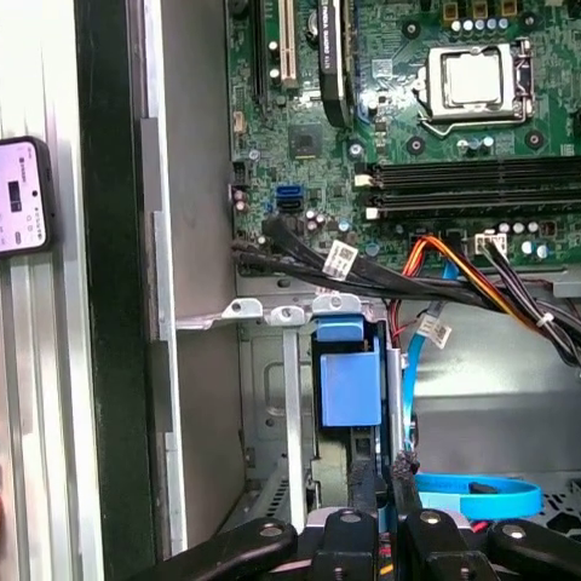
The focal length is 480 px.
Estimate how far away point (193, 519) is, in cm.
22.0
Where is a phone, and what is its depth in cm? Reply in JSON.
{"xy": [0, 200], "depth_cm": 32.6}
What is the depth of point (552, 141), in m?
0.302
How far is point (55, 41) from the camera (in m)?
0.334
